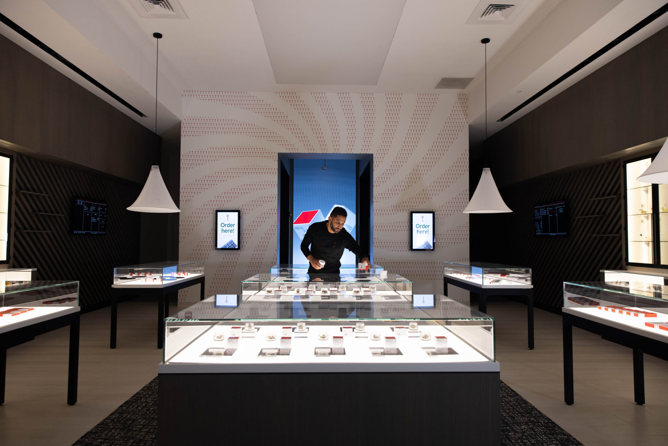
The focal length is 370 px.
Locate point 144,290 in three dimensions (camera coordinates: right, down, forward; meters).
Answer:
(-2.21, 0.78, 4.32)

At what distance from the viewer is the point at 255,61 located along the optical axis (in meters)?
5.80

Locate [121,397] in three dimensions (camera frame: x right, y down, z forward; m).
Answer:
(-1.69, 1.38, 2.95)

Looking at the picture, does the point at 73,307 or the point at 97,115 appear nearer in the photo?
the point at 73,307

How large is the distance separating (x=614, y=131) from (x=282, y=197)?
591 centimetres

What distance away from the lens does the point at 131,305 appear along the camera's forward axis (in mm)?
7117

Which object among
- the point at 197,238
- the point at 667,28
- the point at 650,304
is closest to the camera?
the point at 650,304

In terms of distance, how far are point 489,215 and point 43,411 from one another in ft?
29.1

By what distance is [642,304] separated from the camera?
226cm

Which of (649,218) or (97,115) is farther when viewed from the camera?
(97,115)

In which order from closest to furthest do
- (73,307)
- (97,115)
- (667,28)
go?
(73,307) → (667,28) → (97,115)

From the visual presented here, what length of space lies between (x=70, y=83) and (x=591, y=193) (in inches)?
302

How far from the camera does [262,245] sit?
22.8 ft

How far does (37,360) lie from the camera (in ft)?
12.5

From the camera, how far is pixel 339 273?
4113mm

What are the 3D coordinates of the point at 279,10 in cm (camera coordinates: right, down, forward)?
(-67, -259, 453)

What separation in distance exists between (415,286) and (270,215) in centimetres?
304

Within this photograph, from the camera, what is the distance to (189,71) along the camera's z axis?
6160mm

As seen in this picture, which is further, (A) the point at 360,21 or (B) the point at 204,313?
(A) the point at 360,21

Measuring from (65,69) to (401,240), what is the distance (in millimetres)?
5724

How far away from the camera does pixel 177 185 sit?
29.0 ft

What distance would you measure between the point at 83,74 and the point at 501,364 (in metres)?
6.25

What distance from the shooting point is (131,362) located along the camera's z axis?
12.3 ft
